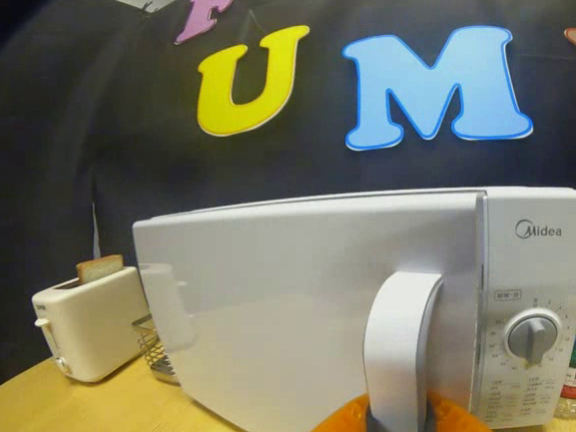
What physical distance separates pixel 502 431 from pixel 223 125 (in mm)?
780

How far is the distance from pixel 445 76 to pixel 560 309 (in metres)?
0.508

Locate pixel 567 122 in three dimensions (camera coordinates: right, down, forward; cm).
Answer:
(45.3, -22.1, 39.5)

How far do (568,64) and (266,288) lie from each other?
0.667 m

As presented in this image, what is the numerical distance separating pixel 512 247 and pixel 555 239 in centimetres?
3.0

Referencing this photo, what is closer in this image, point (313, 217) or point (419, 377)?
point (419, 377)

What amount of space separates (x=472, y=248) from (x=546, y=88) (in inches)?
22.21

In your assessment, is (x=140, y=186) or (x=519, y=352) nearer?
(x=519, y=352)

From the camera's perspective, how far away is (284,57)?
2.136 feet

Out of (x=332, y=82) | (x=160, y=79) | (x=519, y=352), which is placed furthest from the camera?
(x=160, y=79)

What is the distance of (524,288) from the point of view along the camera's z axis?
16.4cm

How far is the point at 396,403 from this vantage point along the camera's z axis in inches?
3.44

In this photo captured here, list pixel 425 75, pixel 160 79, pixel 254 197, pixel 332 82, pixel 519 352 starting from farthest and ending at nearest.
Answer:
pixel 160 79, pixel 254 197, pixel 332 82, pixel 425 75, pixel 519 352

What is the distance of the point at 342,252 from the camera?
0.405ft

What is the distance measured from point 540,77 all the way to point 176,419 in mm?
812

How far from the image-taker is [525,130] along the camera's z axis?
432 millimetres

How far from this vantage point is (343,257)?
4.86 inches

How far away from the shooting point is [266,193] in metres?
0.667

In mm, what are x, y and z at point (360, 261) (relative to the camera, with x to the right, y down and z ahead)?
(27, 20, 119)

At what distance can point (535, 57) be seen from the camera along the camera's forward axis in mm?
411

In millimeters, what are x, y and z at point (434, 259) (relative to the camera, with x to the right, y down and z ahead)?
(50, 17, 102)

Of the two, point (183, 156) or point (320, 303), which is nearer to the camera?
point (320, 303)

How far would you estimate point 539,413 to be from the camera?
158 millimetres
